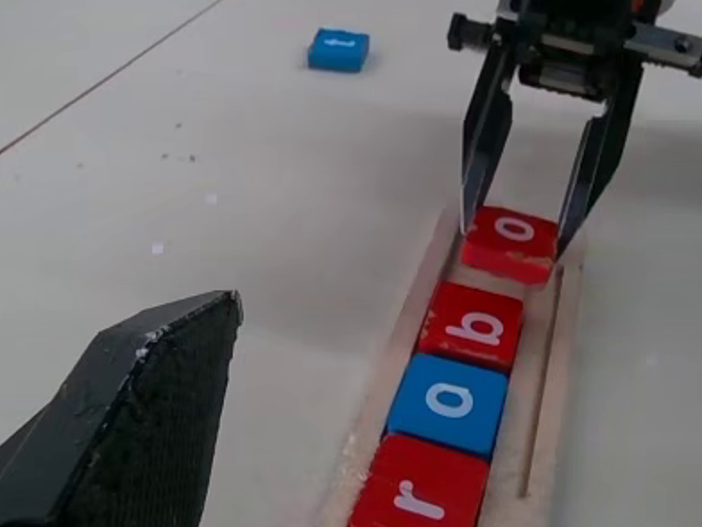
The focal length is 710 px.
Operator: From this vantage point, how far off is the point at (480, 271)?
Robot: 262mm
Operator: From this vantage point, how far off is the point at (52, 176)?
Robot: 305mm
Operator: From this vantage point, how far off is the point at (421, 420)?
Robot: 205mm
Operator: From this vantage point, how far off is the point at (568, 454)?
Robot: 206mm
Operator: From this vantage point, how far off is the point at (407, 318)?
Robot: 243mm
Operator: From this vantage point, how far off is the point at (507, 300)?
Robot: 243mm
